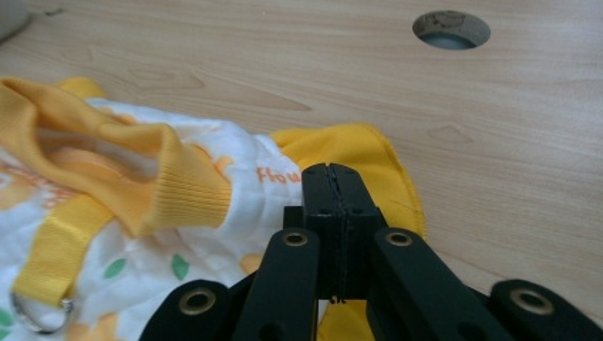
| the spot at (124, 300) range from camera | 9 cm. |
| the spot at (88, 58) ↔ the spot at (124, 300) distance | 21 cm. |
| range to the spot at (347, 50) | 20 cm. |
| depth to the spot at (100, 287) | 9 cm. |
